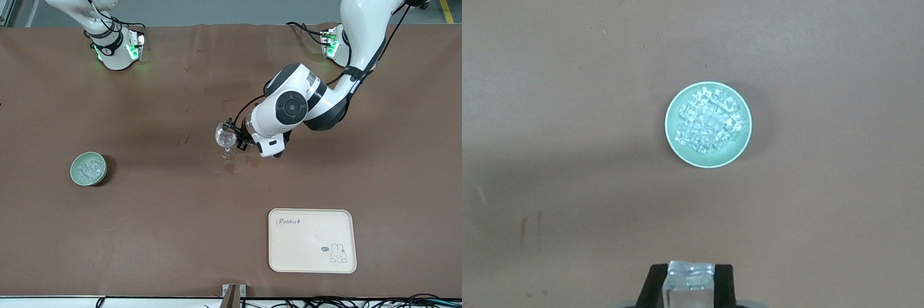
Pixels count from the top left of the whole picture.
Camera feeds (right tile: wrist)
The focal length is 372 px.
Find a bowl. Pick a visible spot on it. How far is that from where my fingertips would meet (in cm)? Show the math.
Where the fingertips would meet: at (691, 284), depth ~ 16.4 cm
Bowl: at (676, 143), depth ~ 59.3 cm
Ahead = object depth - fingertip depth = 59.3 - 16.4 = 42.9 cm
Right of the fingertips ~ -5.1 cm
Down from the fingertips ~ -6.9 cm
Straight-line distance = sqrt(ahead**2 + right**2 + down**2) = sqrt(42.9**2 + (-5.1)**2 + (-6.9)**2) = 43.7 cm
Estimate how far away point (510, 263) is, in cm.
68.1
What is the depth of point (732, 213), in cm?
65.0
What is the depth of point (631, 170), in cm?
64.2
